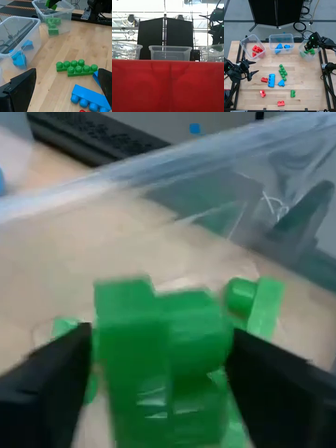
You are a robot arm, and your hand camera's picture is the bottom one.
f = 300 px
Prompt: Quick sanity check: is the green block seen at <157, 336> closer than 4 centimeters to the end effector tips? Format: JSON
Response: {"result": true}

